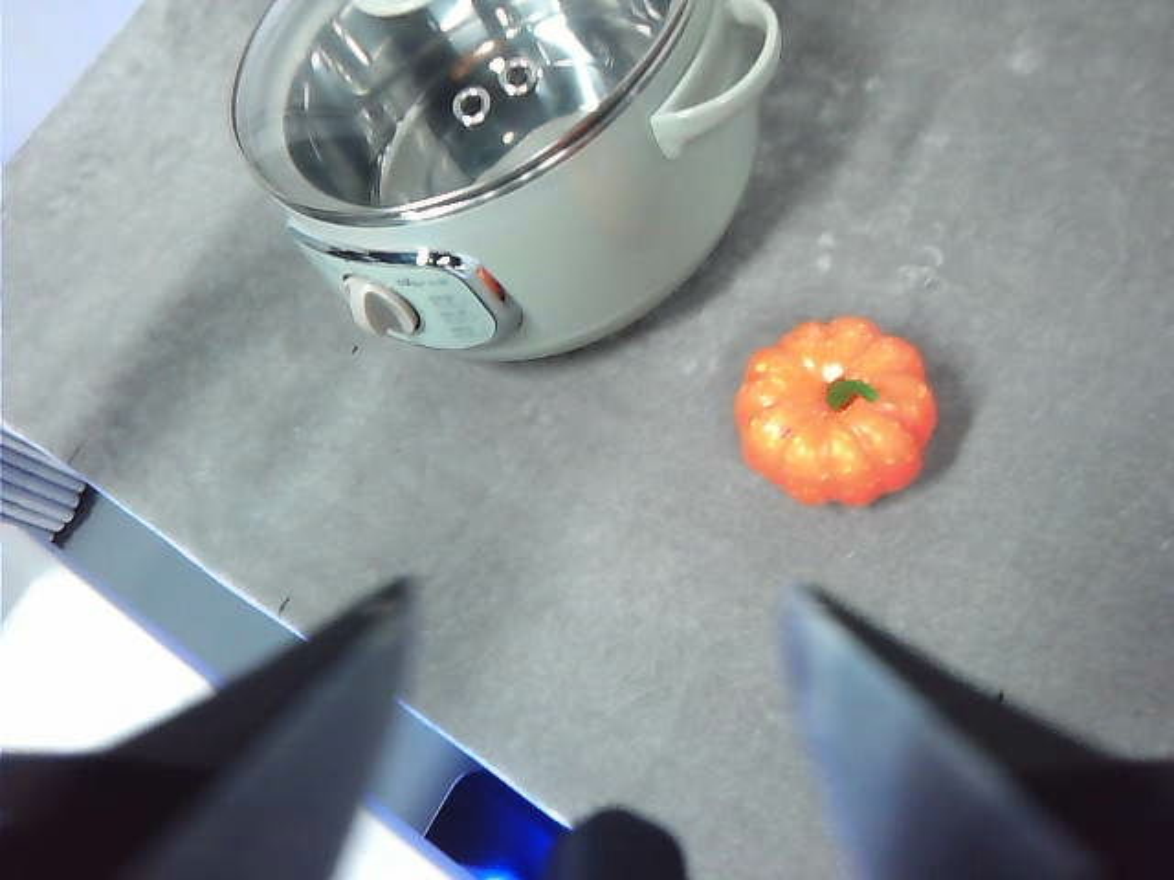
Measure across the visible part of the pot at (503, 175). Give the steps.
True span ≈ 23.4 cm
Edge pixels: (261, 179), (747, 179)
Span in pixels = 747 - 261 = 486 px
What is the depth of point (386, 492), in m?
0.46
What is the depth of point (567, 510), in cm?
41.5
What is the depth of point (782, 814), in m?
0.33
